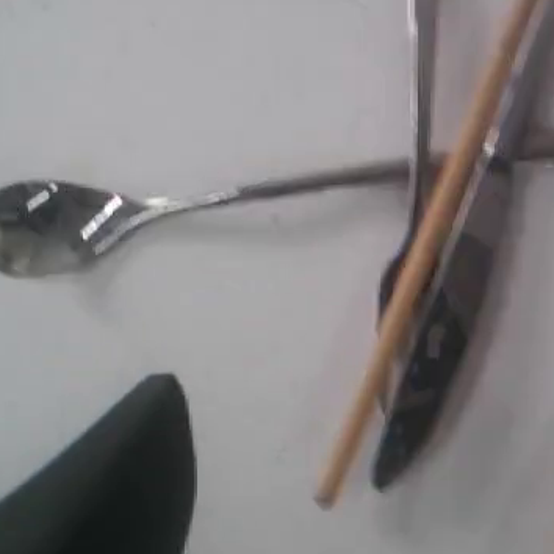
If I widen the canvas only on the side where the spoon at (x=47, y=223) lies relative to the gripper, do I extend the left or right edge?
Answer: left
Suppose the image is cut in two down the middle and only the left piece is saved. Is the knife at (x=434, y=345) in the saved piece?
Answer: no
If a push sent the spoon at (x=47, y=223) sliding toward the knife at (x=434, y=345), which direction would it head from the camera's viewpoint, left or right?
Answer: right
